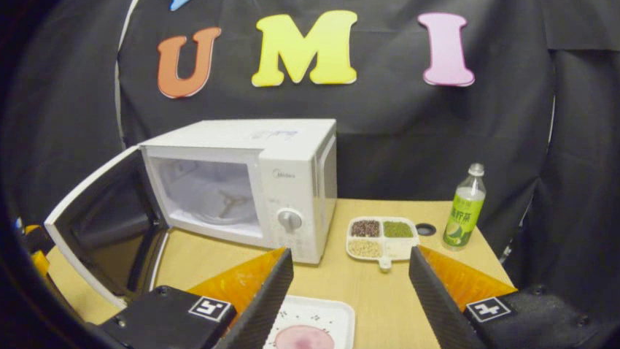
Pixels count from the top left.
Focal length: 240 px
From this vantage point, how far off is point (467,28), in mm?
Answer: 483
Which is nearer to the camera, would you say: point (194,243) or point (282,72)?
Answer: point (194,243)
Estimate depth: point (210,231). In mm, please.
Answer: 495
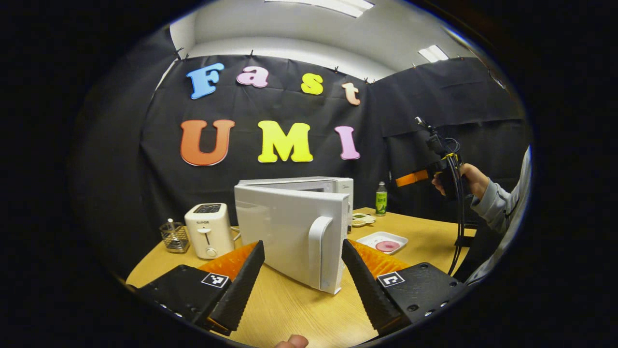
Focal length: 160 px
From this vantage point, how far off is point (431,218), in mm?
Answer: 909
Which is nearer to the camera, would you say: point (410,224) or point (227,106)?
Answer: point (410,224)
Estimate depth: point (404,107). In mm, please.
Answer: 1037
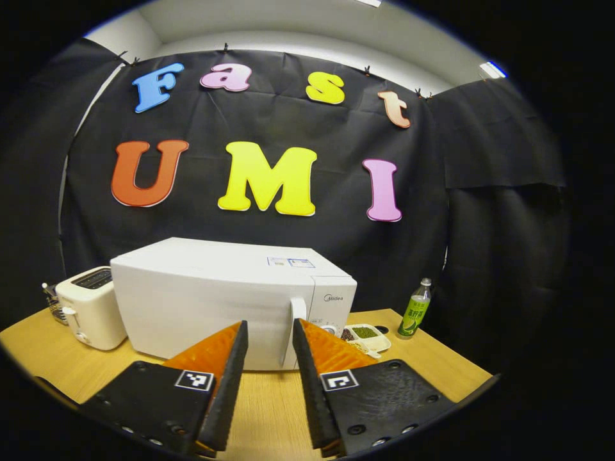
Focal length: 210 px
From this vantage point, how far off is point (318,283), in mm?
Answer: 306
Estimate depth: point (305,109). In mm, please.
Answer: 738
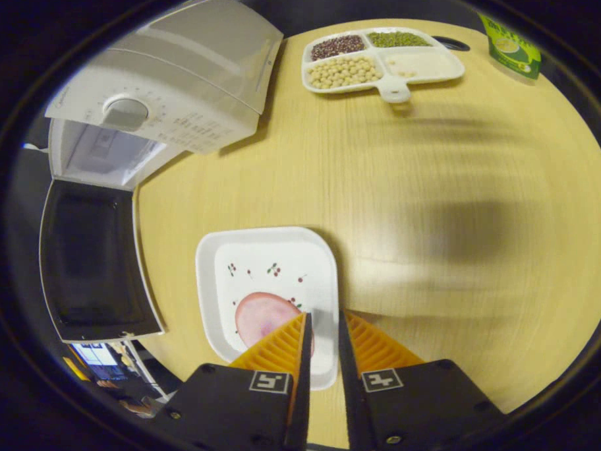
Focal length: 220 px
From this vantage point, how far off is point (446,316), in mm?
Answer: 104
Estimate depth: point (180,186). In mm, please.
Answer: 265
